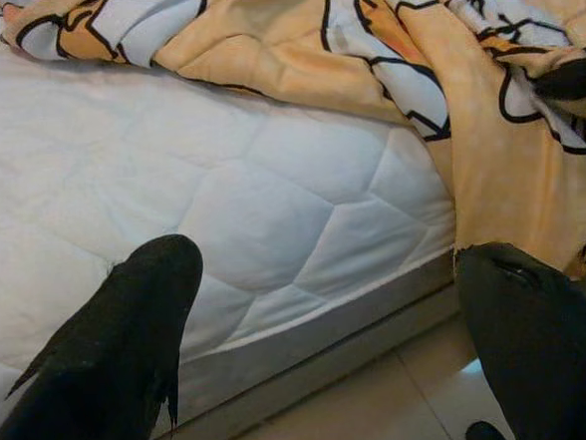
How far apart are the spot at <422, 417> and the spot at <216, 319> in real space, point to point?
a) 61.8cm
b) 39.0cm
a
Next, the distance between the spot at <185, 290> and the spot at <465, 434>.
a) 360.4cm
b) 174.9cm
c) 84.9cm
c
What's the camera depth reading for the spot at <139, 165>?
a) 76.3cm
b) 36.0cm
b
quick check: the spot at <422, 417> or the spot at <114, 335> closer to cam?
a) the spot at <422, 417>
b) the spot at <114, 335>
b
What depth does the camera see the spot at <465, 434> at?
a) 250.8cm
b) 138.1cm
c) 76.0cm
c
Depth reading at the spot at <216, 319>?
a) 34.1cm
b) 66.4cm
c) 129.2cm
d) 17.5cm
a
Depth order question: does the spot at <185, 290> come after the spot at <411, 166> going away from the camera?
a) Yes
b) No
b
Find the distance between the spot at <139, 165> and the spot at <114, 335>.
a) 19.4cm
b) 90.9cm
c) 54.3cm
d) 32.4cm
d
